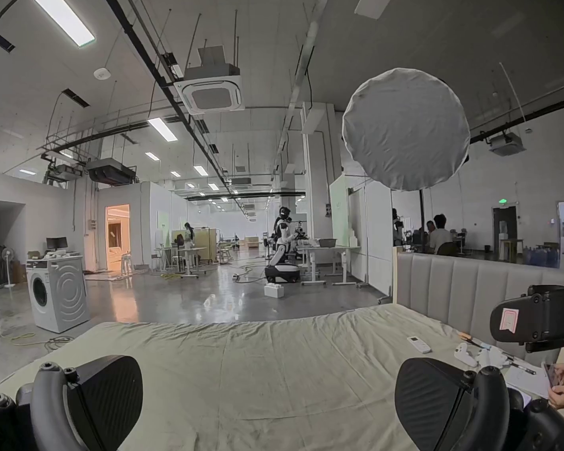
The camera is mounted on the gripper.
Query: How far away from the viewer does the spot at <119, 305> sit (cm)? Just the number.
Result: 283.3
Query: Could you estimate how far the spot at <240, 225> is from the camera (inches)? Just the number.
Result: 292.7
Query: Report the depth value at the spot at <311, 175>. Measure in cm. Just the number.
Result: 630.5
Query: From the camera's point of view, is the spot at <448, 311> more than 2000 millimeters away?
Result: no
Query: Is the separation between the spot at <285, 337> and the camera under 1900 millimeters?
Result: yes
